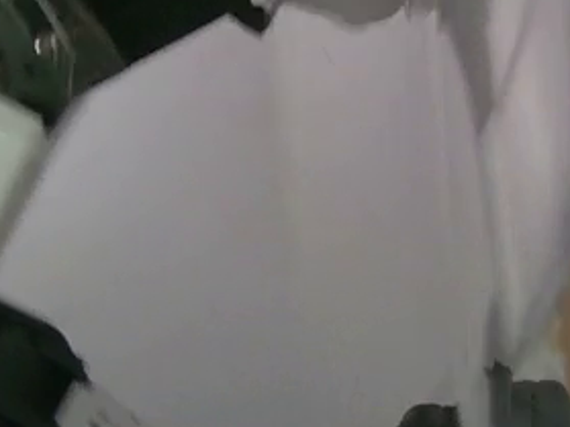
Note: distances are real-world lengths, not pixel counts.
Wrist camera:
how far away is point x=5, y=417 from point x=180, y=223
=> 34.0 cm.
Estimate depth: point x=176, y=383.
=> 92.7 cm.
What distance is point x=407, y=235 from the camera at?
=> 82.0 cm.
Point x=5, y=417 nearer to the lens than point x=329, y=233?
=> Yes.
